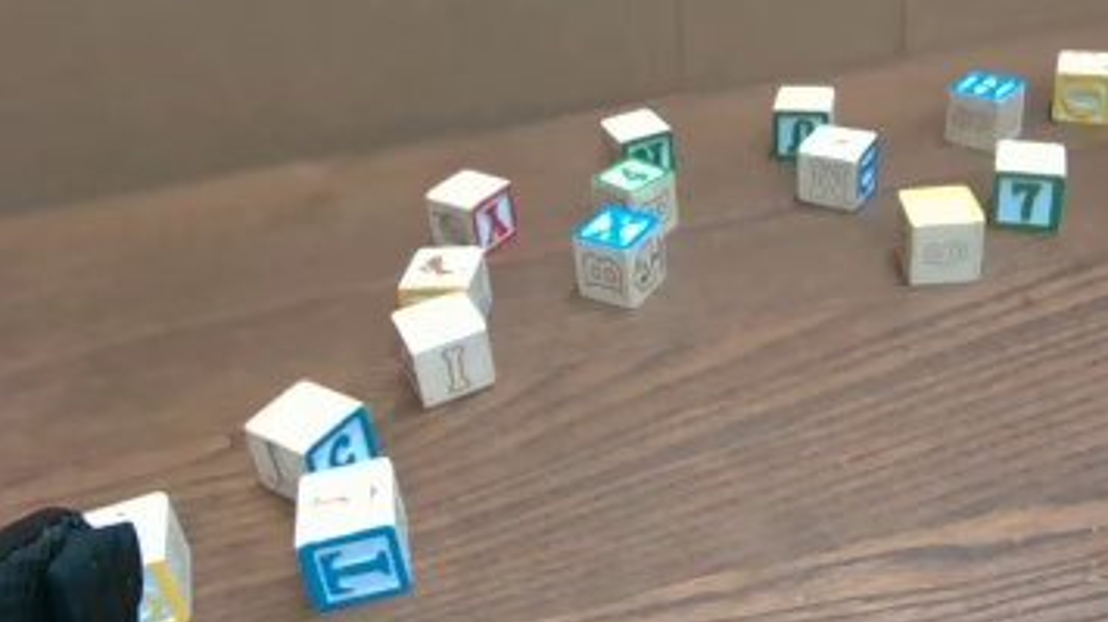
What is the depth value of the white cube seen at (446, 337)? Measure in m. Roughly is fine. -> 0.38m
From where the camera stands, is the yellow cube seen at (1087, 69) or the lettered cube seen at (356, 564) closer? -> the lettered cube
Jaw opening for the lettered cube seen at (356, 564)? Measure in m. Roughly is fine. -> 0.03m
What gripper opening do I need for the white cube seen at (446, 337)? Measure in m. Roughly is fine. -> 0.03m
